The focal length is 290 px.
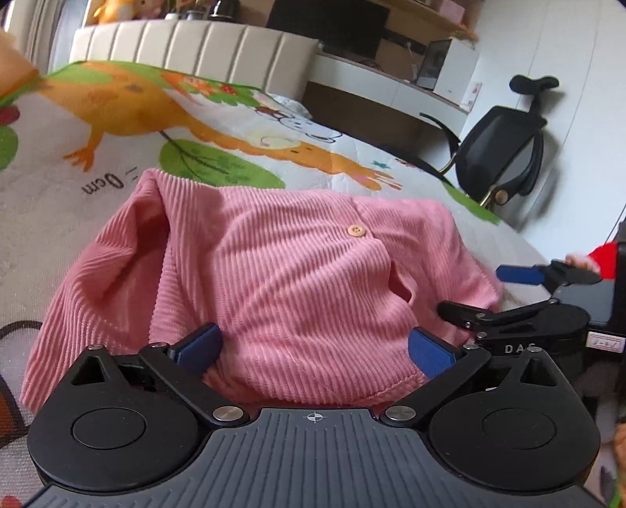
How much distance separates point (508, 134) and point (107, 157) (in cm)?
121.0

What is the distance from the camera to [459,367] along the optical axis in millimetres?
78

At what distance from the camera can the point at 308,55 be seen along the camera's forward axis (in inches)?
44.53

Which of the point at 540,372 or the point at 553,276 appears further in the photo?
the point at 553,276

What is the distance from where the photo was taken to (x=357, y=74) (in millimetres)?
1250

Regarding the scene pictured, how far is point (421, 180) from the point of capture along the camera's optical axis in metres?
0.590

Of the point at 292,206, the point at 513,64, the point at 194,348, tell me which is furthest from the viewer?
the point at 513,64

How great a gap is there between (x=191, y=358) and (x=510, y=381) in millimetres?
108

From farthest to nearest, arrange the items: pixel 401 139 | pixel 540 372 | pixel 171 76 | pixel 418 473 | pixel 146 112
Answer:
1. pixel 401 139
2. pixel 171 76
3. pixel 146 112
4. pixel 540 372
5. pixel 418 473

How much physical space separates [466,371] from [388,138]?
193.3 cm

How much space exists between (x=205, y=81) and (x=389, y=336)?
0.745 meters

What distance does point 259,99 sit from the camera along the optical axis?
765 millimetres

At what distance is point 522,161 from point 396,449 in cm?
109.1

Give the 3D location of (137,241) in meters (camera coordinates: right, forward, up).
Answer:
(-0.104, 0.155, 0.010)

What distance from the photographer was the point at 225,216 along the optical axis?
7.22 inches

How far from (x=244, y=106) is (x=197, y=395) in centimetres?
73.2

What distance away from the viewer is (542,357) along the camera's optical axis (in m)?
0.071

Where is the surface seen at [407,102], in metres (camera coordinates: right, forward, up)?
(0.498, 1.326, 0.814)

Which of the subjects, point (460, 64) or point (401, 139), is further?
point (401, 139)

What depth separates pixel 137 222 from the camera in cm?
15.6

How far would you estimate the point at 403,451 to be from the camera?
4.7 cm

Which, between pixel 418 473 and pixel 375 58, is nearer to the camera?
pixel 418 473

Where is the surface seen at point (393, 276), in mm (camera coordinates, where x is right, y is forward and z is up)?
(53, 188, -12)
